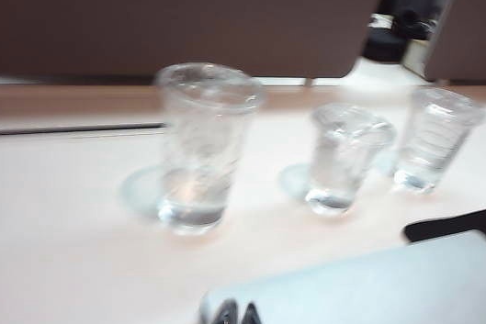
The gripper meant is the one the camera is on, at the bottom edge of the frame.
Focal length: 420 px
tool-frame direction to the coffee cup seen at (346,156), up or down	down
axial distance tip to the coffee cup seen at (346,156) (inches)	13
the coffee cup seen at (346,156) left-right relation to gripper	right
